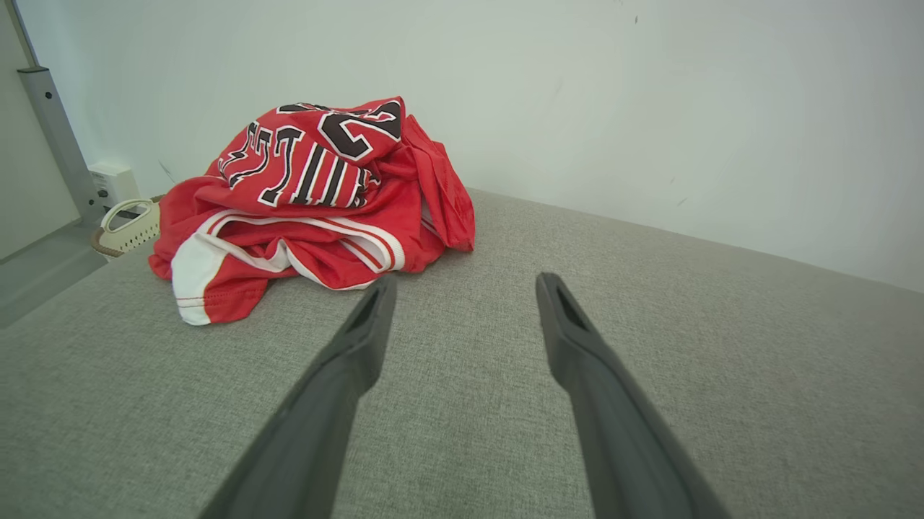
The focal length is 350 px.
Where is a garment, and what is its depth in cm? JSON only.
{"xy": [328, 200], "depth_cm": 23.2}
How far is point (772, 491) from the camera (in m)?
0.174
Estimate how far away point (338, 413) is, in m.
0.068
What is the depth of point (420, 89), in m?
0.558
